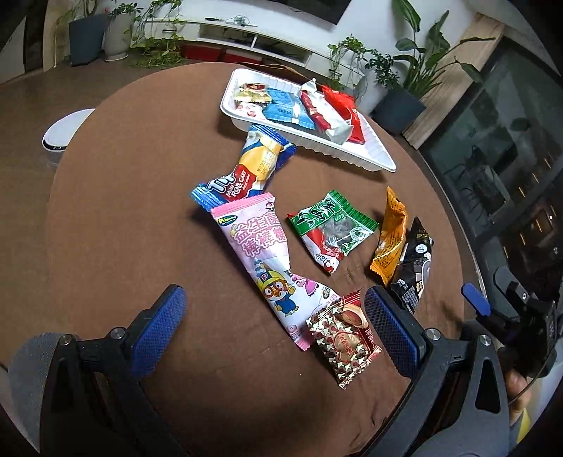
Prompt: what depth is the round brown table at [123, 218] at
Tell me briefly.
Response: Around 16.0 centimetres.

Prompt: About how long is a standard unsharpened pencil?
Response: A standard unsharpened pencil is about 19 centimeters, or 7.5 inches, long.

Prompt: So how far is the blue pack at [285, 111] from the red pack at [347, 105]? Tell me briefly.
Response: That's roughly 14.1 centimetres.

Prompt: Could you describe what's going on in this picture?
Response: Several colorful snack packets are spread over a round brown table, with more of them in a white tray toward the back. Black gripper jaws with blue pads reach in from the bottom of the view. Behind the table are green potted plants and a low white shelf in a living space.

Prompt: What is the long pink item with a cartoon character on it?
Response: It's a snack packet in a pink printed wrapper.

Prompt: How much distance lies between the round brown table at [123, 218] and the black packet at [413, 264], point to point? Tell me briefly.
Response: Around 31.8 centimetres.

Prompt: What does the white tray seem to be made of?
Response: It looks like it's made of plastic.

